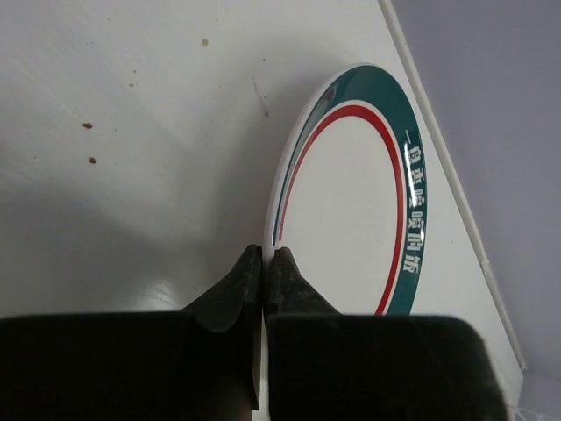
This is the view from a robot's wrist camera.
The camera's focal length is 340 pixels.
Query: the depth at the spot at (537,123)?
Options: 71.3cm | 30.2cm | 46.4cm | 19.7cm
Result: 30.2cm
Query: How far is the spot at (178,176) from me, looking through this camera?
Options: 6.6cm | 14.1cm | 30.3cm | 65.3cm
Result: 14.1cm
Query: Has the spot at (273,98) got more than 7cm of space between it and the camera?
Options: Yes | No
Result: Yes
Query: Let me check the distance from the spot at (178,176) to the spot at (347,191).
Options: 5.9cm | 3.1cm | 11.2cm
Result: 11.2cm
